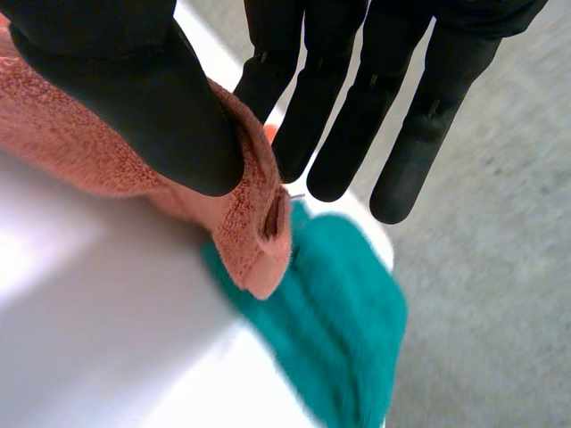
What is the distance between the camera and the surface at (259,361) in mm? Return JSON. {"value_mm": 256}
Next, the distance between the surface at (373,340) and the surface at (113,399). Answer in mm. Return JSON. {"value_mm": 182}
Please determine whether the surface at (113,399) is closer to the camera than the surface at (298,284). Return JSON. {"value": true}
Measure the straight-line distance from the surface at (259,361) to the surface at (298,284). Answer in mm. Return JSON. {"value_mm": 63}
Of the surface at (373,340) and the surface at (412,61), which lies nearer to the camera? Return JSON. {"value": "surface at (373,340)"}
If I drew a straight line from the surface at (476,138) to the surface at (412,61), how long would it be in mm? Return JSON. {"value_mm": 156}
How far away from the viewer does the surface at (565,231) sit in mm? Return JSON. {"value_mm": 553}
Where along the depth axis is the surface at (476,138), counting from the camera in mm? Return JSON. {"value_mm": 547}
